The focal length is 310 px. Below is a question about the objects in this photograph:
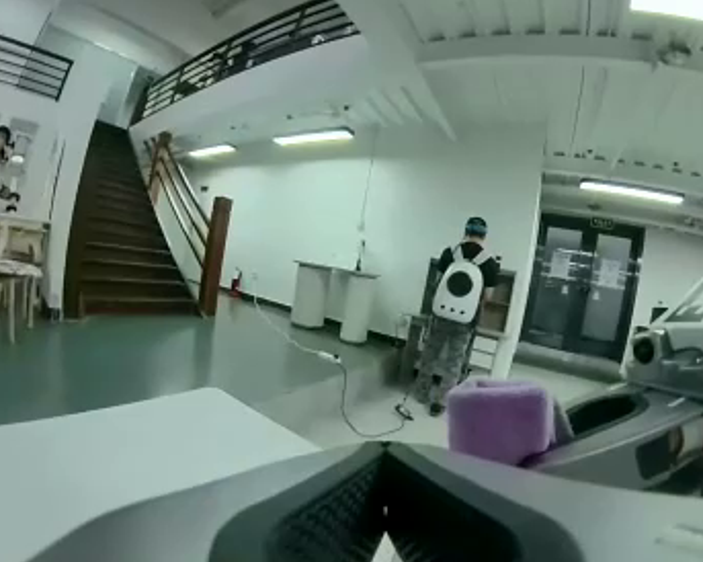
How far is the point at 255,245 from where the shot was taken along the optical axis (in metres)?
4.576

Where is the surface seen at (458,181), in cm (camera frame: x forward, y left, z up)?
(312.2, -112.8, 107.8)

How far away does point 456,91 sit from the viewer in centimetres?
255.1

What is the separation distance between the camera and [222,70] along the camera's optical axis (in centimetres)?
376.3

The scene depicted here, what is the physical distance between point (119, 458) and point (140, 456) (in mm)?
39

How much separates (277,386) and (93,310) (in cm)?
187.8

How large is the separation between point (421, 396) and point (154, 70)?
26.503 feet

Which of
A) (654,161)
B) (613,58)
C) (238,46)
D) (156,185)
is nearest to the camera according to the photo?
(613,58)

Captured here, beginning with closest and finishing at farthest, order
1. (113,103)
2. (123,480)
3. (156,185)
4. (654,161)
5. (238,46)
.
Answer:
(123,480), (654,161), (238,46), (156,185), (113,103)

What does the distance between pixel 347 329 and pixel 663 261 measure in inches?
202.92

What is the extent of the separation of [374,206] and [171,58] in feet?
20.735

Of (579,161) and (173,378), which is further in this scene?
(579,161)

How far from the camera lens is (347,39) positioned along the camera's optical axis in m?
2.419

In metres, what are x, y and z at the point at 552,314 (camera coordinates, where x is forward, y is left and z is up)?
(4.657, -3.430, -0.571)

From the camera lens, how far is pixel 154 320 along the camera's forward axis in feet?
8.427

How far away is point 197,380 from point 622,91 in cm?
373.5

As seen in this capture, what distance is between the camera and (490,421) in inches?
5.63

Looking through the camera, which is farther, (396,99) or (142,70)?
(142,70)

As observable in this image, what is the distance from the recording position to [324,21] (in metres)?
2.795

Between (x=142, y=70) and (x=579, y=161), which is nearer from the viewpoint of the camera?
(x=579, y=161)

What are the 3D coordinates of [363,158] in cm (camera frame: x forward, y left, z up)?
(371.8, -13.8, 152.1)

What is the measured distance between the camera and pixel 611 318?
4129mm

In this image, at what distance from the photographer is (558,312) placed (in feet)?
15.102
